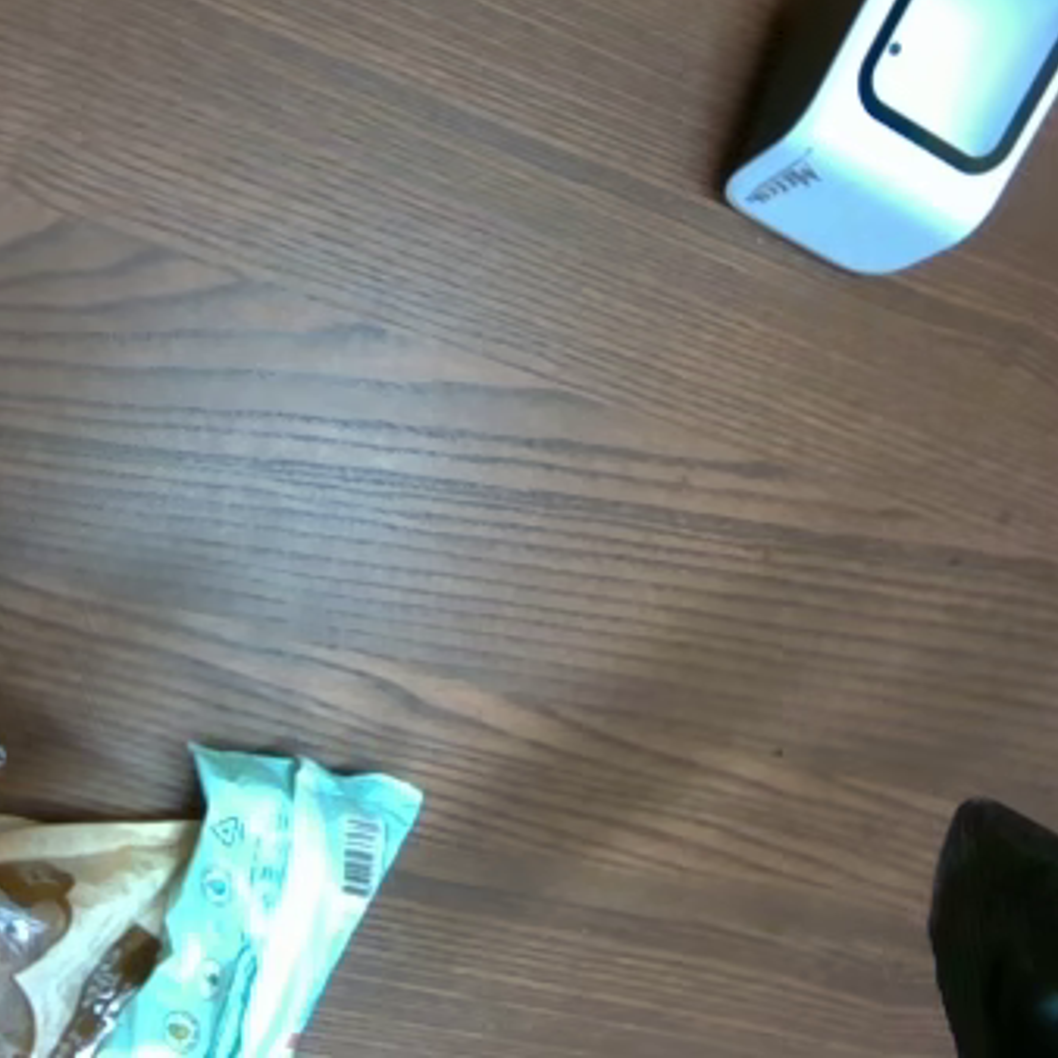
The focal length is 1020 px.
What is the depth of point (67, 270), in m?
0.348
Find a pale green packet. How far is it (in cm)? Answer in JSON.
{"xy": [302, 827], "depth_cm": 32.2}
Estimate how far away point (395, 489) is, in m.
0.380
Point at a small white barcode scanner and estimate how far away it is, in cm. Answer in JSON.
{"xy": [940, 23], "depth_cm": 36.4}
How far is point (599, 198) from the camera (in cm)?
40.8
